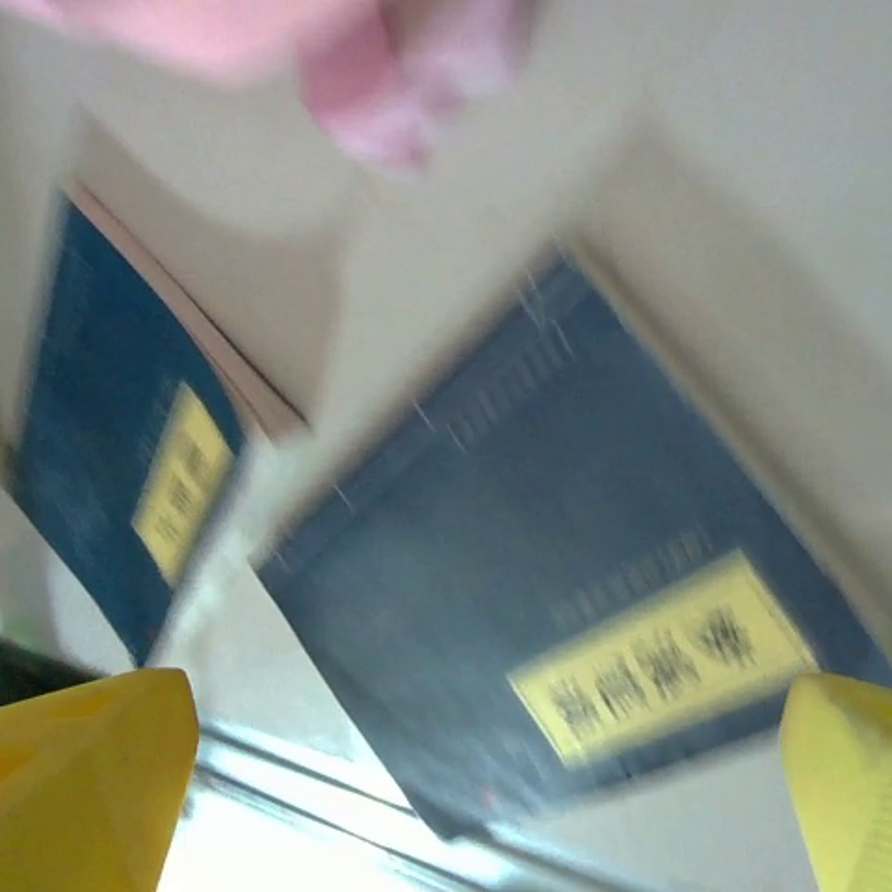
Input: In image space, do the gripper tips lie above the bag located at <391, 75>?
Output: no
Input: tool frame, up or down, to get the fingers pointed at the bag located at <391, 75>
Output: up
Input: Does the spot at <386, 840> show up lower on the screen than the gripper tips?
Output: yes
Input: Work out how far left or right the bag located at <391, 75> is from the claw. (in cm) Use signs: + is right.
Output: -2.4
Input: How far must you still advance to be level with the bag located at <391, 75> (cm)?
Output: 12.5
